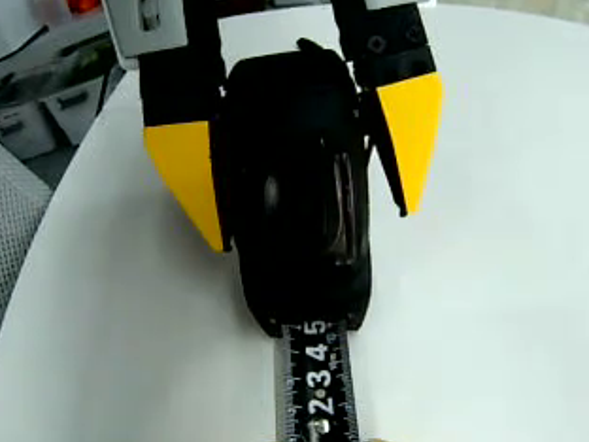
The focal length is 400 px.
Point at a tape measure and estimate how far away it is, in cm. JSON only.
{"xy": [318, 425], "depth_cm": 11.9}
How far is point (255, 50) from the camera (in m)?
0.34
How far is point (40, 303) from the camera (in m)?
0.17
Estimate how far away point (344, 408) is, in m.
0.12
